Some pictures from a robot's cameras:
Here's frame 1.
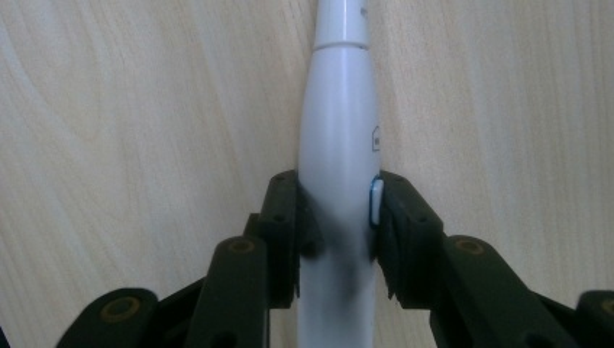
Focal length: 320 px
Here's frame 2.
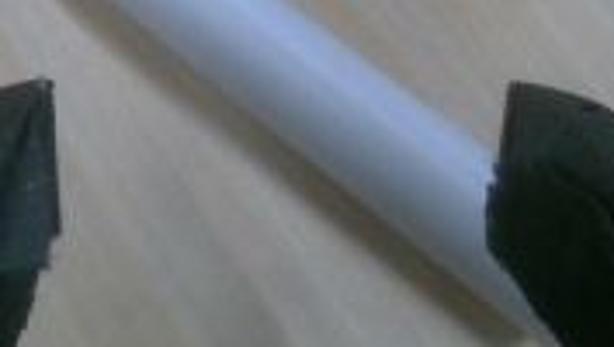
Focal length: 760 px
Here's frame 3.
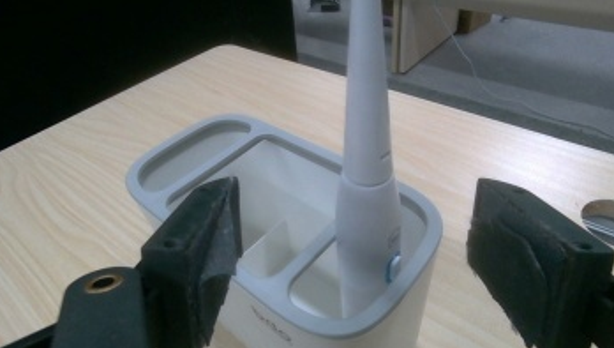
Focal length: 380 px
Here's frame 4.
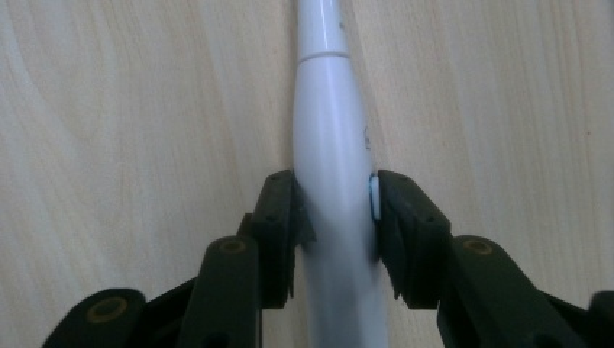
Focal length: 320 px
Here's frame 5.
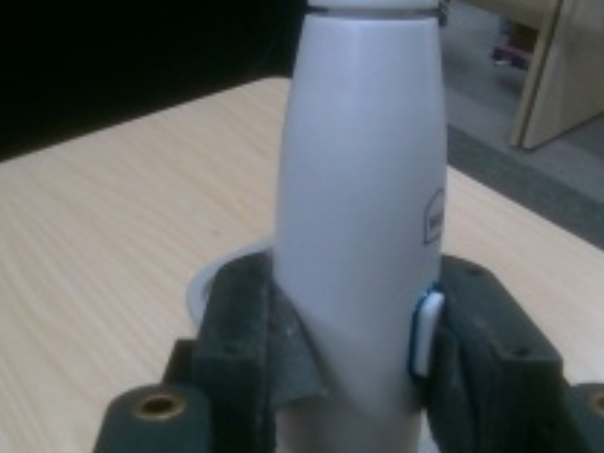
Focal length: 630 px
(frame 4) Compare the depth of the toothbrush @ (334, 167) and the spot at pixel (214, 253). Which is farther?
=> The toothbrush @ (334, 167), by depth.
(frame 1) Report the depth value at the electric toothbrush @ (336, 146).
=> 0.082 m or so.
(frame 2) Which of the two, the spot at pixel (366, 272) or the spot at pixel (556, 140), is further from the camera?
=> The spot at pixel (366, 272) is deeper.
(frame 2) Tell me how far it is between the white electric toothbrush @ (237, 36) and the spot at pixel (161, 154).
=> approx 0.032 m
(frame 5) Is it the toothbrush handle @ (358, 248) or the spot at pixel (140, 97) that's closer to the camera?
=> It looks like the toothbrush handle @ (358, 248) is nearer.
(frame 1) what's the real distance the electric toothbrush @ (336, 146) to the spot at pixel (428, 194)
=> 0.048 m
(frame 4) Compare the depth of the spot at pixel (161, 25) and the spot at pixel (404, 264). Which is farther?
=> I think the spot at pixel (161, 25).
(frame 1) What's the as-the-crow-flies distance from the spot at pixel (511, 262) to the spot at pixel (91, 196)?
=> Best guess: 0.157 m.
